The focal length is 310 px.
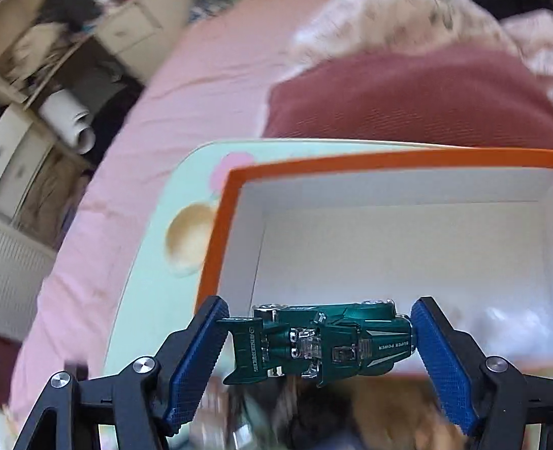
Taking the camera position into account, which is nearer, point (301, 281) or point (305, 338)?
point (305, 338)

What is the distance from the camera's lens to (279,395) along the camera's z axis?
0.617 ft

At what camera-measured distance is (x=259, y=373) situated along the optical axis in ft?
0.330

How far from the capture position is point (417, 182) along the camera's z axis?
0.200 meters

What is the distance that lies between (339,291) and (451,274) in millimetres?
79

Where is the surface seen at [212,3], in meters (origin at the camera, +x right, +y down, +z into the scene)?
(-0.291, -0.876, 1.020)

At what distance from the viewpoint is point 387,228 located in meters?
0.223

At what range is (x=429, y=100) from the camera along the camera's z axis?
0.843 ft

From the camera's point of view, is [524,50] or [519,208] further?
[524,50]

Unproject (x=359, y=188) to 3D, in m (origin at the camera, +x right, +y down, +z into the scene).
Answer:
(0.059, -0.026, 0.221)

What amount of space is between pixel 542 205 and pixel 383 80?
19.1 cm

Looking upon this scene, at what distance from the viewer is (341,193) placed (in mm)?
231

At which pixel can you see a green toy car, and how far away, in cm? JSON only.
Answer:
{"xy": [319, 340], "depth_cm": 10.0}

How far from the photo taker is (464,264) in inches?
7.48

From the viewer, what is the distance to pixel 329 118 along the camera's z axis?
0.970ft

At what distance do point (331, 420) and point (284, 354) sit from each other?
0.363ft

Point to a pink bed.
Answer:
[157,119]

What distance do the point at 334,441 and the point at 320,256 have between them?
0.132 meters

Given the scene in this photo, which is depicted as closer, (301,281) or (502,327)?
(502,327)
